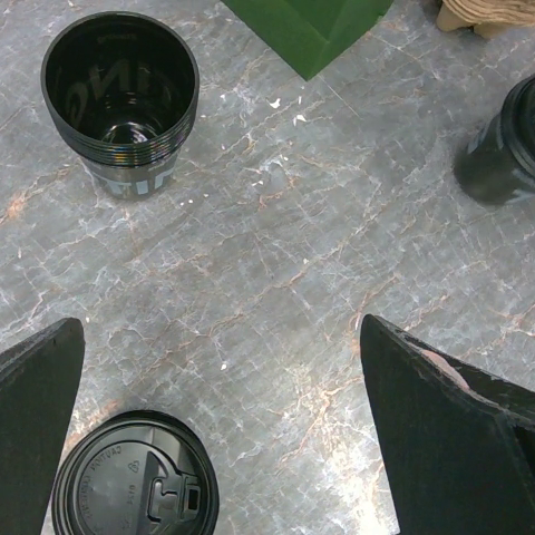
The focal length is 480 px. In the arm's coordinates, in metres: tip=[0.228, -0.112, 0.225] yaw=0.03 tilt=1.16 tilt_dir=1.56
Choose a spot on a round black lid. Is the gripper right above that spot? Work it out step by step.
Round black lid: at (134, 484)
Spot straight below the gripper: (192, 372)
Error right in the picture ≈ -0.035 m
Error up in the picture ≈ -0.068 m
Picture right, in the arm's axes = (cos(yaw), sin(yaw)) = (cos(0.03), sin(0.03)) = (1.000, 0.030)
Picture up, in the arm's axes = (-sin(yaw), cos(yaw)) = (-0.030, 1.000)
Move = error right * picture right + error up * picture up = -0.035 * (1.000, 0.030) + (-0.068) * (-0.030, 1.000) = (-0.033, -0.069) m
Goal = tip + move = (0.228, -0.112) + (-0.033, -0.069) = (0.195, -0.181) m
Length of the move = sqrt((-0.033)^2 + (-0.069)^2) = 0.076 m
Lined up (within 0.02 m)? 0.076 >= 0.02, so no
